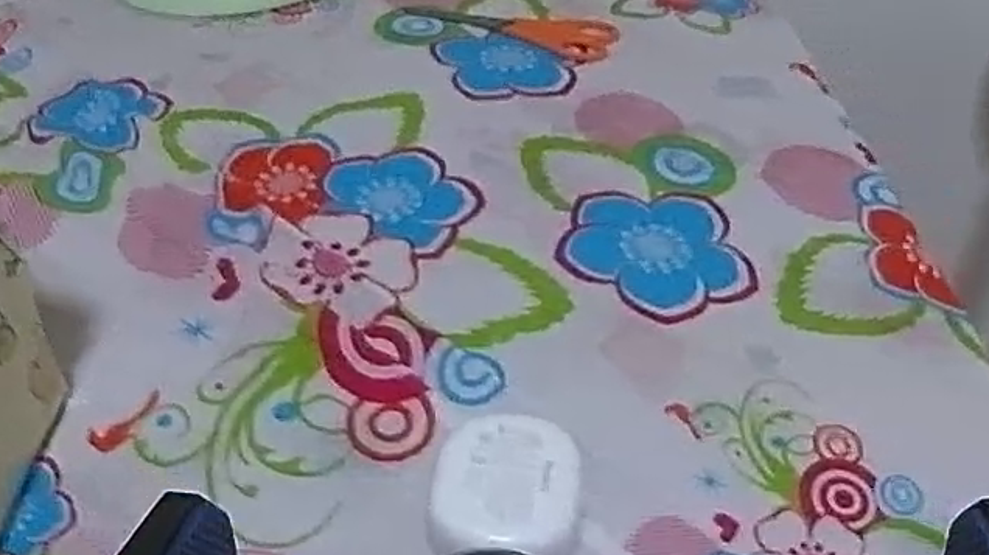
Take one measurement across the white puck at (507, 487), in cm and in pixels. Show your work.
Actual size ≈ 4.3 cm
Endpoints: (431, 481), (580, 493)
Apparent size = √((580 − 431)² + (493 − 481)²) = 149 px
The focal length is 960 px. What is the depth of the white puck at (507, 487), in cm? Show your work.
Distance from the camera = focal length × actual size / apparent size = 960 × 4.3 / 149 = 27.7 cm
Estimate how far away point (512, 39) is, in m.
0.531
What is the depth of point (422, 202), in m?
0.403
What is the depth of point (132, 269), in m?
0.351
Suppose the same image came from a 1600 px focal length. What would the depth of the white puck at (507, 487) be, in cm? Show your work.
Distance from the camera = focal length × actual size / apparent size = 1600 × 4.3 / 149 = 46.2 cm
